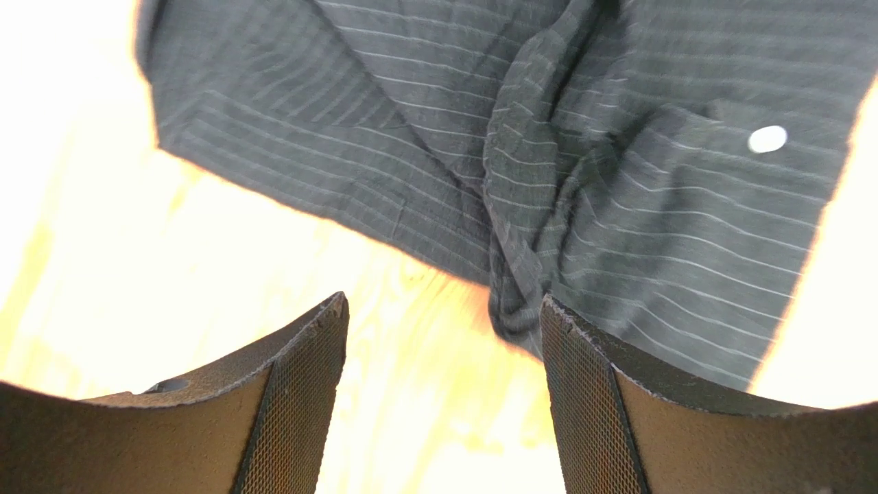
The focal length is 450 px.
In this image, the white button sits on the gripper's right.
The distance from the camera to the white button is 21 cm.
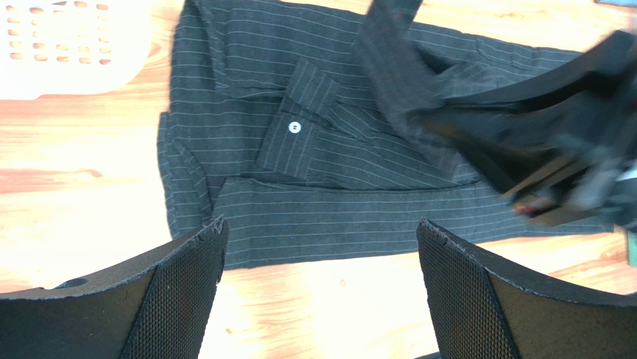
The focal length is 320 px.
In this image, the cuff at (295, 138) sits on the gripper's left.
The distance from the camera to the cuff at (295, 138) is 34 cm.
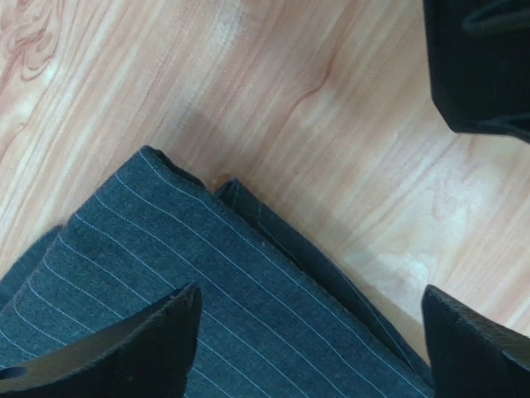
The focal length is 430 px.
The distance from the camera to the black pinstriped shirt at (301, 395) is 18 cm.
